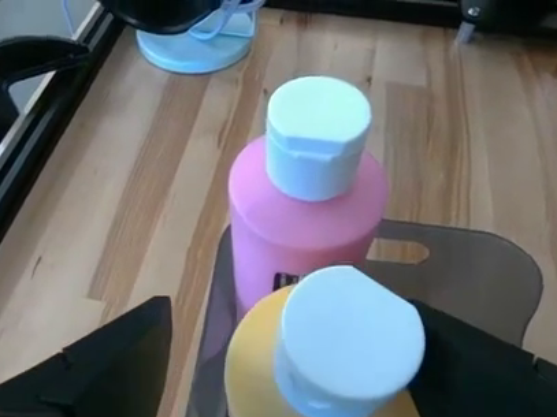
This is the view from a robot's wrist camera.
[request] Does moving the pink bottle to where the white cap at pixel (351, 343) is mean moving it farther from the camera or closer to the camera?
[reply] Closer.
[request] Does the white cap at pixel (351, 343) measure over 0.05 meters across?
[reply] No.
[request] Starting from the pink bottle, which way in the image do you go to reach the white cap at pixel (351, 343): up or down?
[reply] Down.
